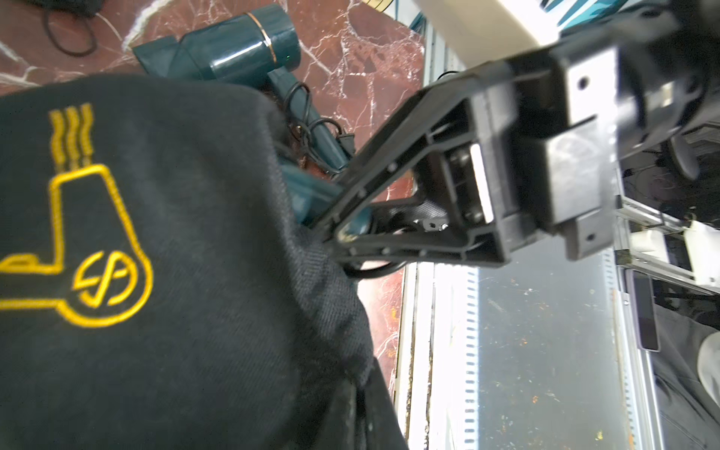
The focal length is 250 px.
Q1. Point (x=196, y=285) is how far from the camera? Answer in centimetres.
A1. Roughly 8.3 cm.

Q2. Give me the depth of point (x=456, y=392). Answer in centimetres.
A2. The camera is 34.6 cm from point (x=456, y=392).

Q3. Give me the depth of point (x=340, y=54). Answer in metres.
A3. 0.391 m from the camera.

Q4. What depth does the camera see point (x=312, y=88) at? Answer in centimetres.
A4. Around 35.9 cm.

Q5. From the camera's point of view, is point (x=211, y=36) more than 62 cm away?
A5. no

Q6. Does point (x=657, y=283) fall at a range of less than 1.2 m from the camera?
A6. yes

